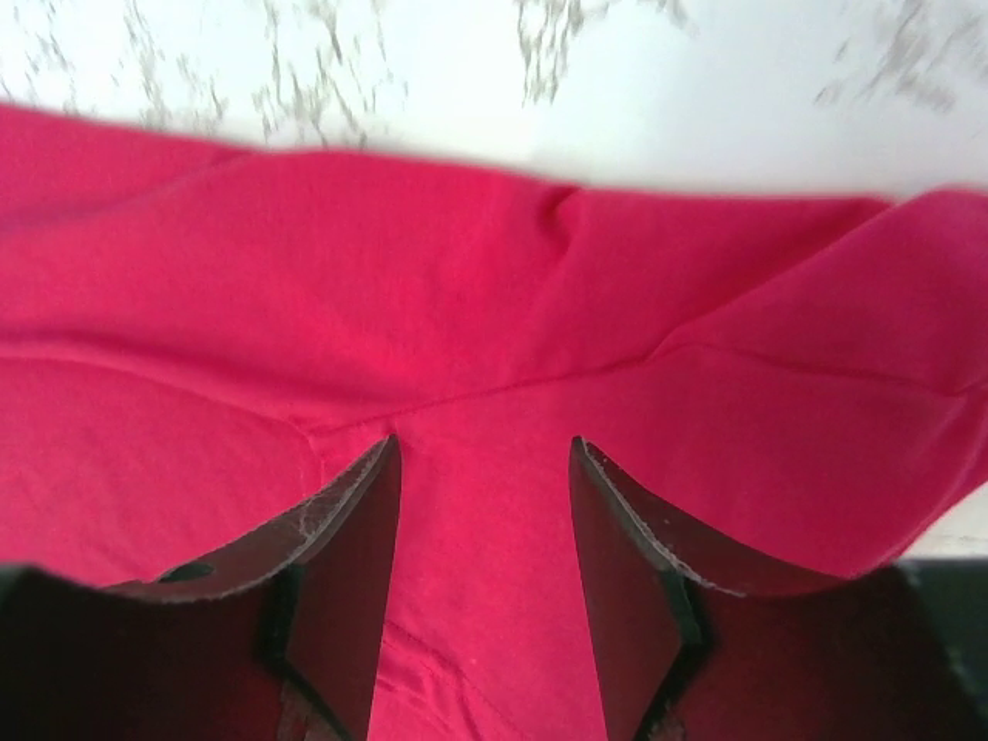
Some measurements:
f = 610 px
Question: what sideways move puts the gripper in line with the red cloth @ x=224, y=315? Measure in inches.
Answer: Measured sideways from the fingers, the position of the red cloth @ x=224, y=315 is 4.3 in left.

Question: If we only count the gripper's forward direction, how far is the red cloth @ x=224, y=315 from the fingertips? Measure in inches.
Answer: The approach-axis offset between the TCP and the red cloth @ x=224, y=315 is 4.0 in.

